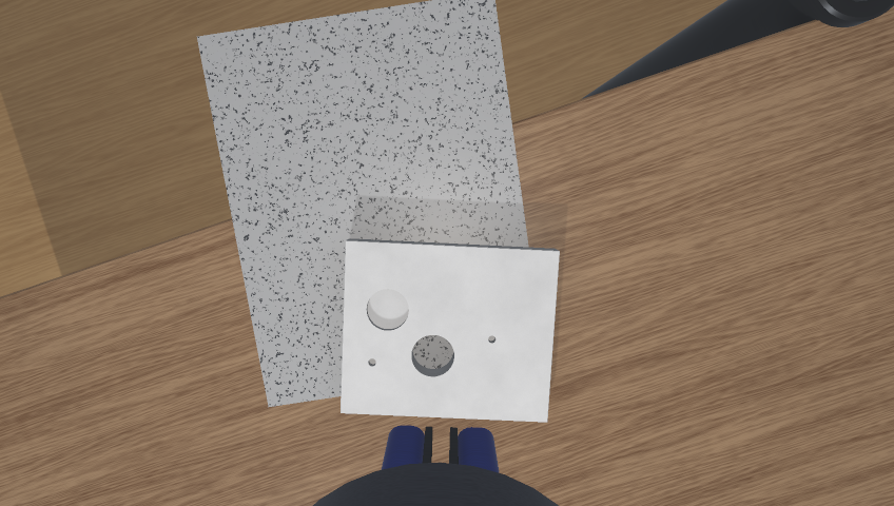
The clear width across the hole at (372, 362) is 0.8 cm.
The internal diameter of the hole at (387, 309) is 4.0 cm.
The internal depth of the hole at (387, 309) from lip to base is 0.6 cm.
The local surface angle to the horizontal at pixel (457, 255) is 0 deg.
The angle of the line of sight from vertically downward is 6 deg.
